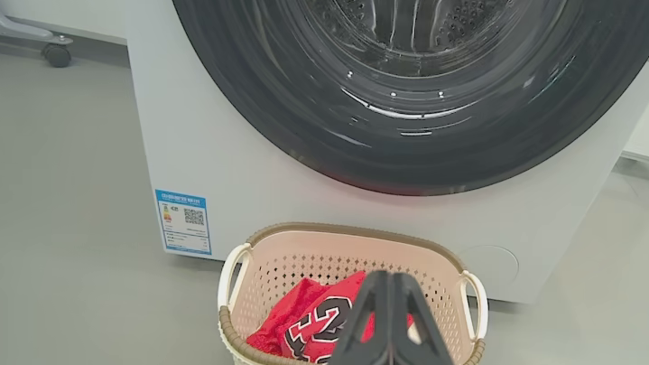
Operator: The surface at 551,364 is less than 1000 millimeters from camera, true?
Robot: yes
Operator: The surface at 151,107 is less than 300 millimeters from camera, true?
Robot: no
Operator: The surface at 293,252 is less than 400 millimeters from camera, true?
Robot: no
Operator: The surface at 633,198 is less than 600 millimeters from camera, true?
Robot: no
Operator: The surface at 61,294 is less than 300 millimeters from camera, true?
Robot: no
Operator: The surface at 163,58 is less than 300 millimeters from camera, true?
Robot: no
